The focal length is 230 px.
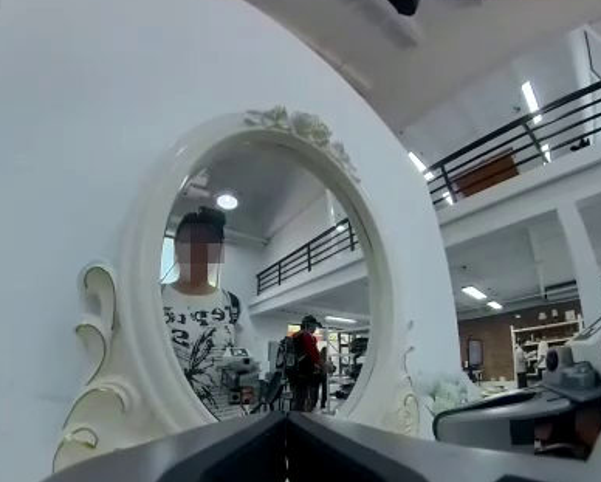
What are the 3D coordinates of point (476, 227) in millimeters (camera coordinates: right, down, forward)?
(2111, -259, 2544)

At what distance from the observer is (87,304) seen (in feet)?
0.611

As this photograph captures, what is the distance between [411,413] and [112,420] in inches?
22.12

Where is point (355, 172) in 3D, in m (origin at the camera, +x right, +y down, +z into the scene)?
(0.135, -0.172, 0.589)

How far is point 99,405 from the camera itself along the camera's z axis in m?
0.150

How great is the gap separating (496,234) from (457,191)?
0.784 meters

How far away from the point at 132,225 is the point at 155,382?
18.3cm

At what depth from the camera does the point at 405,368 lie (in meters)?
0.452

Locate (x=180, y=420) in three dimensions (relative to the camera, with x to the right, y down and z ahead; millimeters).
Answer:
(-130, 187, 183)

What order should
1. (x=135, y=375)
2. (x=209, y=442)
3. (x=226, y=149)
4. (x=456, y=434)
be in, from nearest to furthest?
(x=209, y=442)
(x=456, y=434)
(x=135, y=375)
(x=226, y=149)

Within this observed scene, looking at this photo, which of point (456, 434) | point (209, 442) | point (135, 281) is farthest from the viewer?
point (135, 281)

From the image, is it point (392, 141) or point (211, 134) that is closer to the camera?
point (211, 134)

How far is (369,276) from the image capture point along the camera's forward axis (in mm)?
549

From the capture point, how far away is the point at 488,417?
0.352 feet

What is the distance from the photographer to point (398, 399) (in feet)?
1.337

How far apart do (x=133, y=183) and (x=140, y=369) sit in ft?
0.759

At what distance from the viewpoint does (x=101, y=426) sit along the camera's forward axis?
14.1 centimetres

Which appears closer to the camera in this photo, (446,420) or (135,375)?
(446,420)

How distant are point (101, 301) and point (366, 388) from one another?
455 millimetres

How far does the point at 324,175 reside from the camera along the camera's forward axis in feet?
1.882

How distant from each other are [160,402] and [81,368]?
94 millimetres

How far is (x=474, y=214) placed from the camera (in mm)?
2571

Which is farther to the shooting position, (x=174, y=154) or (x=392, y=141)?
(x=392, y=141)
